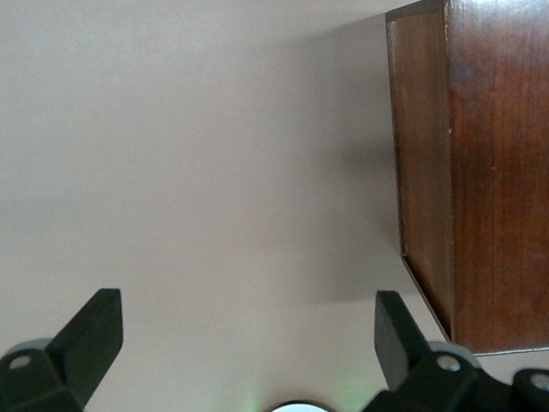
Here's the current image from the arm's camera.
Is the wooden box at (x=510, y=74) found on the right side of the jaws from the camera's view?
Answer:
yes
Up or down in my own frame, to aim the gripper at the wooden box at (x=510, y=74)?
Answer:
In the end effector's frame, the vertical direction toward the wooden box at (x=510, y=74) is up.
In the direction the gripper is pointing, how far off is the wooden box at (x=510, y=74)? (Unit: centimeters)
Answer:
The fingertips would come level with the wooden box at (x=510, y=74) after a forward move of 20.5 centimeters.
